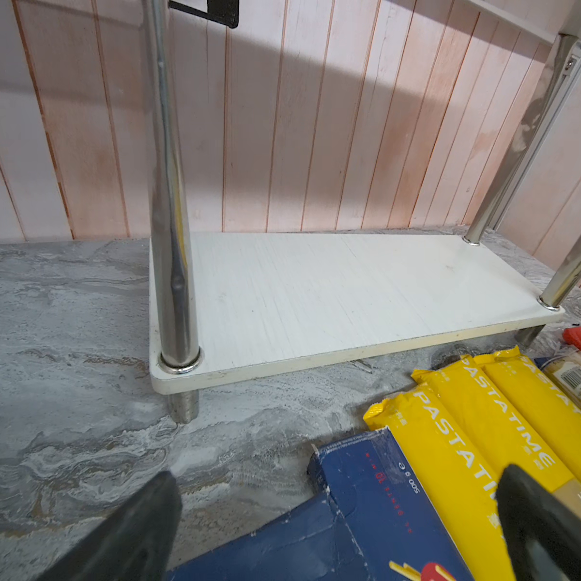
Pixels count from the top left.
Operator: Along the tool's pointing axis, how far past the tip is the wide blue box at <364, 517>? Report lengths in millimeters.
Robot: 66 millimeters.
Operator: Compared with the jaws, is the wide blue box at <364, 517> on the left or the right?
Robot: Right.
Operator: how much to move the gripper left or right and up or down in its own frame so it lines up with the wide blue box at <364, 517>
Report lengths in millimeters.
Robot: 17 millimeters to the right and 127 millimeters down.
